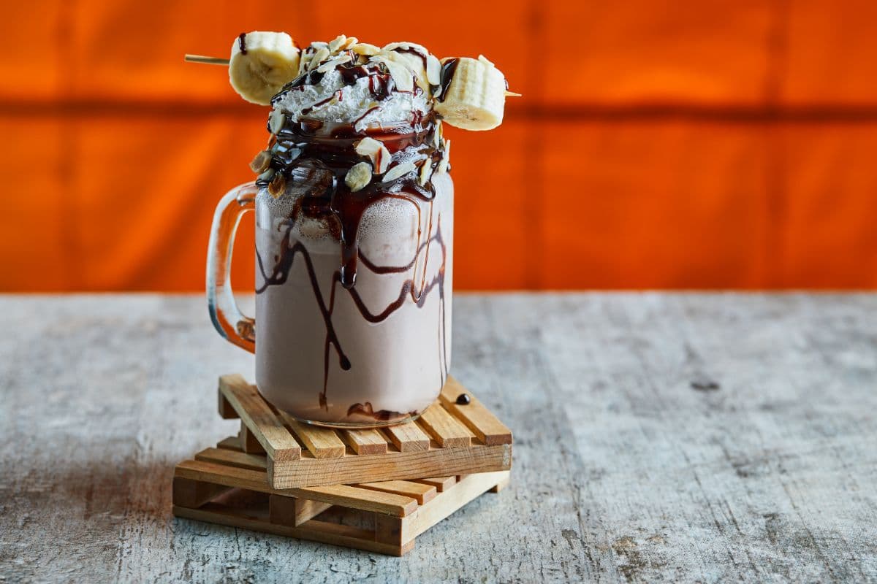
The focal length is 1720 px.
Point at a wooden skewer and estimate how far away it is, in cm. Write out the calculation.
Position in the image: (224, 63)
Opposite edges: (183, 58), (519, 95)
Size in the image = √((519 - 183)² + (95 - 58)²) = 338 px
Physical size ≈ 14.1 cm
Distance from the camera = focal length · physical size / size in the image = 1720 · 14.1 / 338 = 71.8 cm
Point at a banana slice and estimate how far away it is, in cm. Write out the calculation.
Position in the image: (262, 65)
Opposite edges: (238, 93), (286, 34)
Size in the image = √((286 - 238)² + (93 - 34)²) = 76 px
Physical size ≈ 3.1 cm
Distance from the camera = focal length · physical size / size in the image = 1720 · 3.1 / 76 = 70.2 cm
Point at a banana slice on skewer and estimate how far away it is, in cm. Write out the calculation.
Position in the image: (472, 93)
Opposite edges: (465, 57), (478, 130)
Size in the image = √((478 - 465)² + (130 - 57)²) = 74 px
Physical size ≈ 2.9 cm
Distance from the camera = focal length · physical size / size in the image = 1720 · 2.9 / 74 = 67.4 cm
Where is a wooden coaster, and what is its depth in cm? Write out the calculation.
Position in the image: (319, 507)
Opposite edges: (174, 491), (497, 491)
Size in the image = 497 - 174 = 323 px
Physical size ≈ 13.0 cm
Distance from the camera = focal length · physical size / size in the image = 1720 · 13.0 / 323 = 69.2 cm
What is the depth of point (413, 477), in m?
0.693
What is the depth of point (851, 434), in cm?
82.1
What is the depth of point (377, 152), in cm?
65.8
